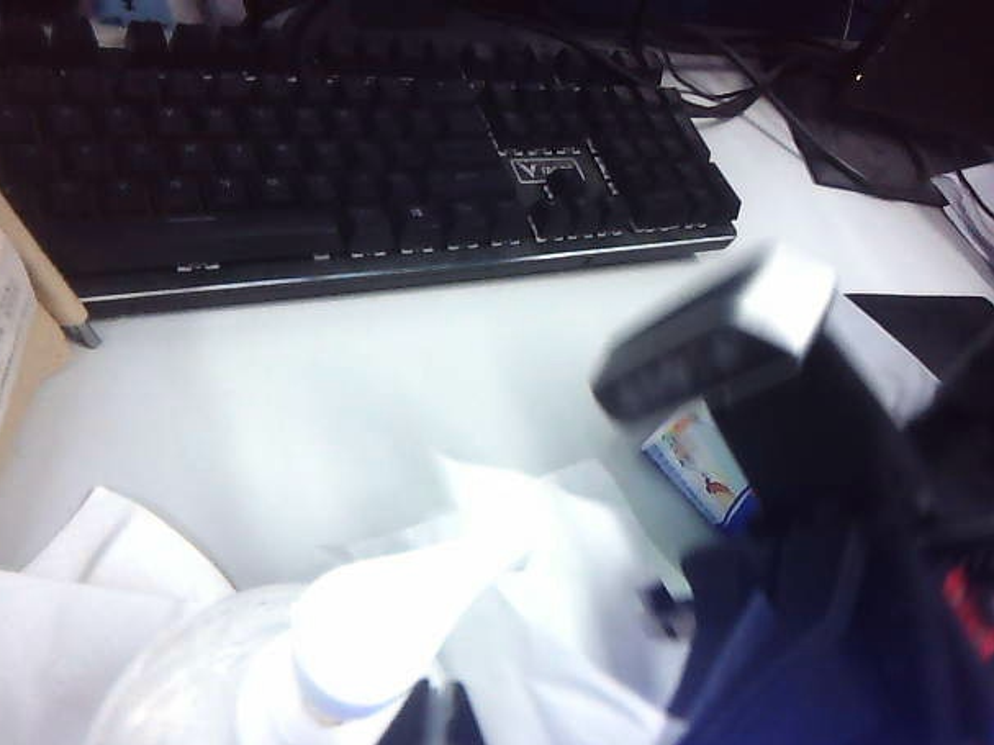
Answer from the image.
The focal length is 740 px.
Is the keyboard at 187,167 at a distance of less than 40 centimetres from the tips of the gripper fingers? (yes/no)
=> Yes.
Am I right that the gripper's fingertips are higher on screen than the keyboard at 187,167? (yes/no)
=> No.
